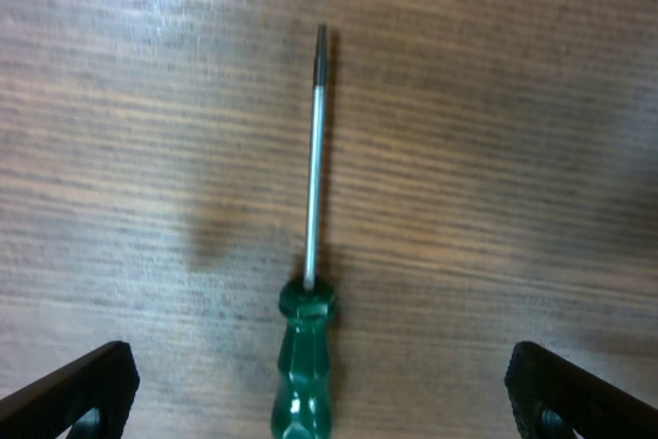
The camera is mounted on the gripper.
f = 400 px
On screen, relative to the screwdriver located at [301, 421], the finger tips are higher.
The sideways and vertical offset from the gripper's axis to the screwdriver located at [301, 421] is 0.6 centimeters to the left and 3.4 centimeters down.
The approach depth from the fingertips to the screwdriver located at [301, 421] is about 0.9 centimeters.
